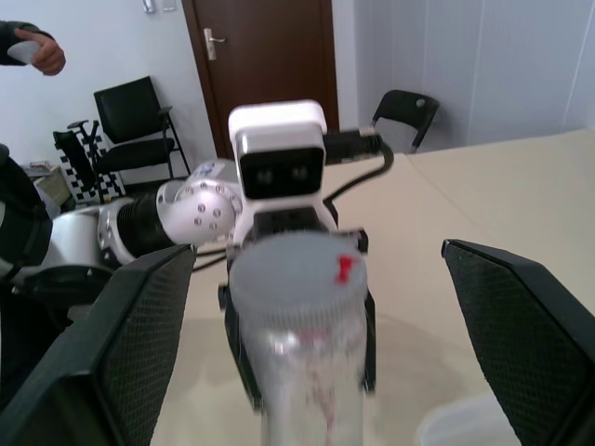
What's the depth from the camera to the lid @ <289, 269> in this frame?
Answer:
Somewhere near 11.3 centimeters.
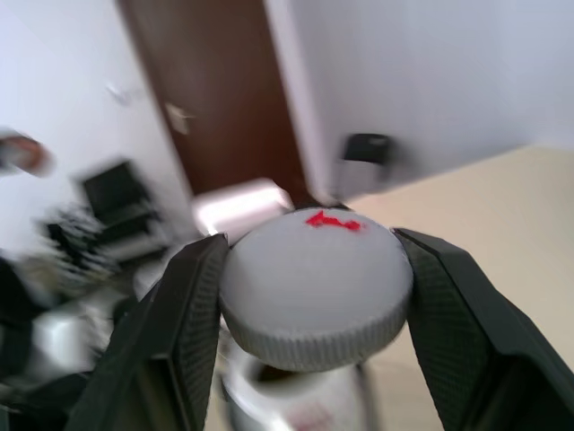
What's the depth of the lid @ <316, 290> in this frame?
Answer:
Somewhere near 8.4 centimeters.
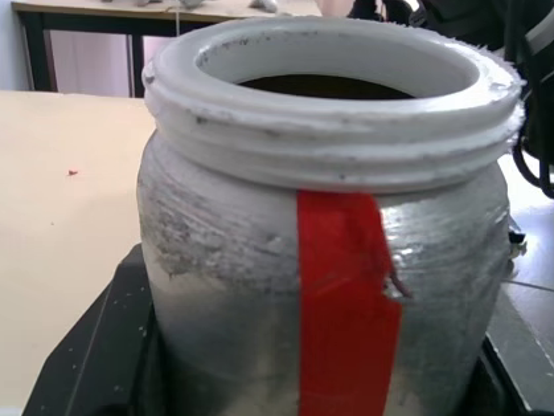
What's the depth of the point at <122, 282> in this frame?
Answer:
Somewhere near 7.1 centimeters.
